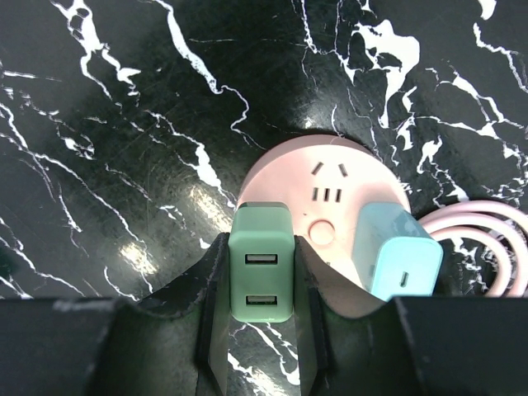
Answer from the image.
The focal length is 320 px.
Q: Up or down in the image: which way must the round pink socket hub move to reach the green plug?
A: down
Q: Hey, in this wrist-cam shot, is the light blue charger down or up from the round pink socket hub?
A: down
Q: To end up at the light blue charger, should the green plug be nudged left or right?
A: right
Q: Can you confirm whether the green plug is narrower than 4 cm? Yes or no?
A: yes
